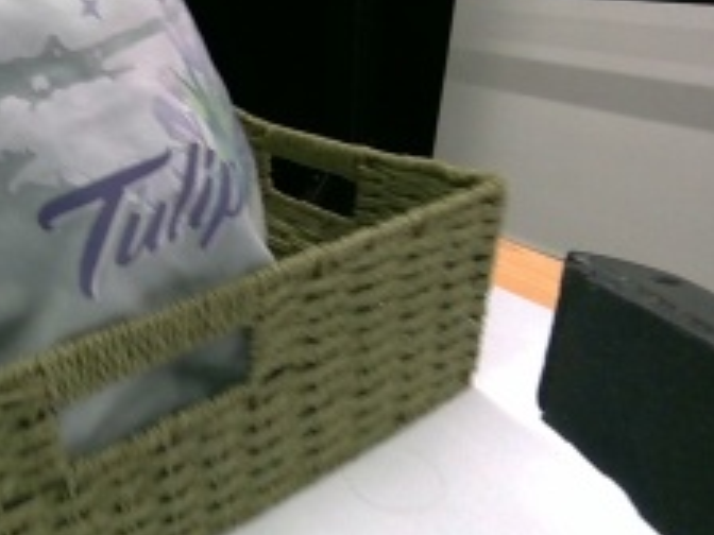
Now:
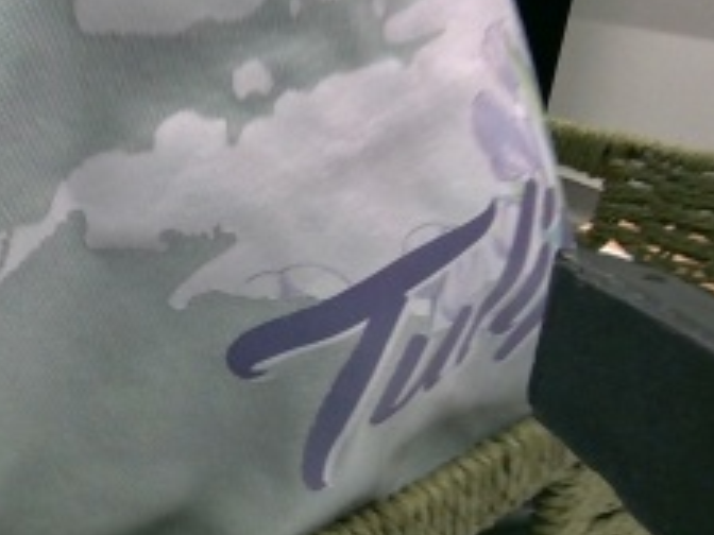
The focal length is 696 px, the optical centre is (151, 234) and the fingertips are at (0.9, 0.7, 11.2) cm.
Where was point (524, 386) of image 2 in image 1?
[226, 271]
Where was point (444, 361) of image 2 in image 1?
[157, 234]
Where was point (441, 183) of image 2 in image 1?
[137, 136]
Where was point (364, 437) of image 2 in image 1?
[115, 272]
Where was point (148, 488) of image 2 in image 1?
[2, 297]
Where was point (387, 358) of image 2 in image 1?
[117, 223]
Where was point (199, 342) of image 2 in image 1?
[24, 210]
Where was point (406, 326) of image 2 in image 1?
[126, 207]
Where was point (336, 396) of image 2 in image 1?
[92, 242]
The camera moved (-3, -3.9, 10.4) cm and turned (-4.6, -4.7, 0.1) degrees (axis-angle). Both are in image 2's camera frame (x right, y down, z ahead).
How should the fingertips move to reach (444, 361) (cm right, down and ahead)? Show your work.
In image 1: (157, 234)
Lens distortion: small
Without the rotation = (157, 234) rotated by (4.6, 4.7, -0.1) degrees = (214, 178)
Parallax in x = 214 − 444 = -230 px
Pixels from centre = 214 − 151 = 63 px
Depth = (focal length × move right − pixels from centre × move ahead) ÷ parallax = (696 × (-3) − 63 × 10.4) ÷ (-230) = (-2088 − 655.2) ÷ (-230) = -2743.2 ÷ (-230) = 11.9 cm
Right of the camera = (x − centre x) × depth ÷ focal length = (444 − 151) × 11.9 ÷ 696 = 5.0 cm
Down from the camera = (y − centre y) × depth ÷ focal length = (361 − 234) × 11.9 ÷ 696 = 2.2 cm
Offset = (right, down, depth) − fingertips = (5.0, 2.2, 11.9) − (0.9, 0.7, 11.2) = (4.1, 1.5, 0.7) cm
Is that point where the fingertips would close? maybe
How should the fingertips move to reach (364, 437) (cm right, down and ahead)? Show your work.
In image 1: (115, 272)
Lens distortion: small
Without the rotation = (115, 272) rotated by (4.6, 4.7, -0.1) degrees = (172, 216)
Parallax in y = 216 − 437 = -221 px
Pixels from centre = 216 − 234 = -18 px
Depth = (focal length × move down − pixels from centre × move ahead) ÷ parallax = (696 × (-3.9) − (-18) × 10.4) ÷ (-221) = (-2714.4 − (-187.2)) ÷ (-221) = -2527.2 ÷ (-221) = 11.4 cm
Right of the camera = (x − centre x) × depth ÷ focal length = (364 − 151) × 11.4 ÷ 696 = 3.5 cm
Down from the camera = (y − centre y) × depth ÷ focal length = (437 − 234) × 11.4 ÷ 696 = 3.3 cm
Offset = (right, down, depth) − fingertips = (3.5, 3.3, 11.4) − (0.9, 0.7, 11.2) = (2.6, 2.6, 0.2) cm
Is that point where the fingertips would close? no
